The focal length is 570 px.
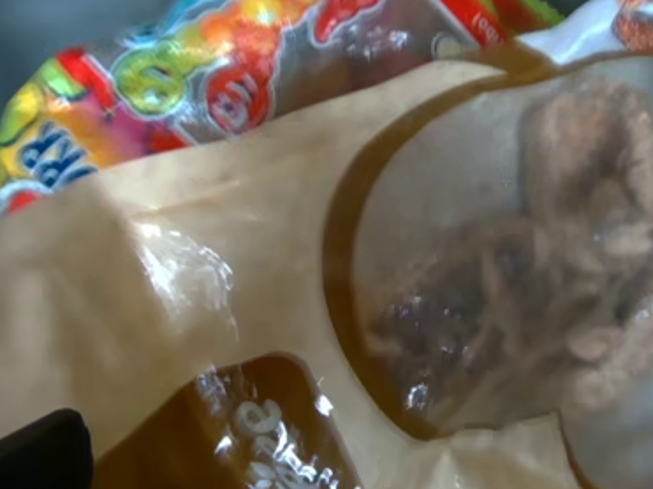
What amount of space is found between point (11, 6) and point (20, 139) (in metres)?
0.048

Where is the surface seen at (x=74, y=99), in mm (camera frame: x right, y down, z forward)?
(-62, -36, 149)

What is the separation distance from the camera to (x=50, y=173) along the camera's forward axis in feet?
0.492

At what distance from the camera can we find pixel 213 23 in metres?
0.146

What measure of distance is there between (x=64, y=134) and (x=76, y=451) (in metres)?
0.087

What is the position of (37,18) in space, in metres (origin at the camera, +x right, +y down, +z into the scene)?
(-0.083, -0.065, 0.172)

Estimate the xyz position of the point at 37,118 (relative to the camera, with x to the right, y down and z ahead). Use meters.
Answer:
(-0.072, -0.032, 0.150)

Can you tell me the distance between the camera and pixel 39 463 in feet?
0.272

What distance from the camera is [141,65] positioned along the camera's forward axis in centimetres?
14.7

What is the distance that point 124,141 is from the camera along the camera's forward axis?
0.150 metres

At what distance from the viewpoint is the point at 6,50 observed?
0.575 ft

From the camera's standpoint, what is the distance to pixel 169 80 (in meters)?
0.148

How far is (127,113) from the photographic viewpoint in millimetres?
149

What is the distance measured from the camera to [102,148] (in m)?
0.150
